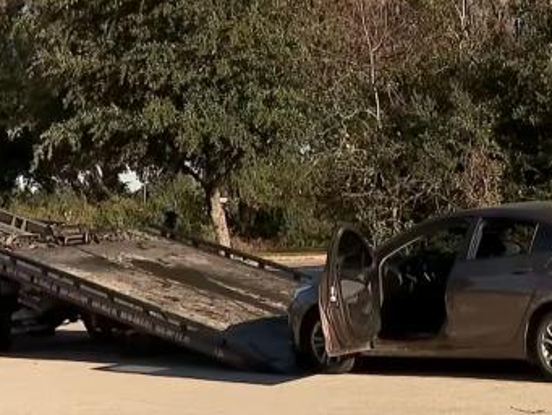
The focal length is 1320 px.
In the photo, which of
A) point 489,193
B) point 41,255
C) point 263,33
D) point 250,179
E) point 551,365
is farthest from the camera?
point 250,179

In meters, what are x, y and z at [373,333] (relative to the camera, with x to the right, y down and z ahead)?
(0.89, 1.15, 12.11)

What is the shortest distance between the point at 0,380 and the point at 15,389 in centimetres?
84

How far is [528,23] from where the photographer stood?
69.6 feet

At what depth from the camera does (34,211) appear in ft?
140

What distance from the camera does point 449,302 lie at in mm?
11750

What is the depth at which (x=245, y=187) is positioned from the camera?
43.5 metres

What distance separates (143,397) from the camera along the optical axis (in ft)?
39.4

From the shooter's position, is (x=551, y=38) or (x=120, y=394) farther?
(x=551, y=38)

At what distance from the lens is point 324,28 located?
31075 millimetres

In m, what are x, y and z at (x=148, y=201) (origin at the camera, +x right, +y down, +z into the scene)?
(-4.36, -0.19, 45.37)

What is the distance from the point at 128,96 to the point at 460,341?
22150 mm

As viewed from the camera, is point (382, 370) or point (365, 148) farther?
point (365, 148)

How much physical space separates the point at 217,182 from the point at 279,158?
220 centimetres

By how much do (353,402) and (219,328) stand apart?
2.55 m

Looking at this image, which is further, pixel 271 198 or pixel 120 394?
pixel 271 198

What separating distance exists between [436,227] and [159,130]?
20403 mm

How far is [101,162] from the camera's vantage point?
3614cm

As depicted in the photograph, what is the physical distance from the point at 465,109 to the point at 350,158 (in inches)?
84.0

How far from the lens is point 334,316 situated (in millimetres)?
11819

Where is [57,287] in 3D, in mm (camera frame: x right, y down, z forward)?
(-2348, 863, 14309)

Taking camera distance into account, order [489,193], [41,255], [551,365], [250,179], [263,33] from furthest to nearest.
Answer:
[250,179]
[263,33]
[489,193]
[41,255]
[551,365]

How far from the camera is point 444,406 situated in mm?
10613
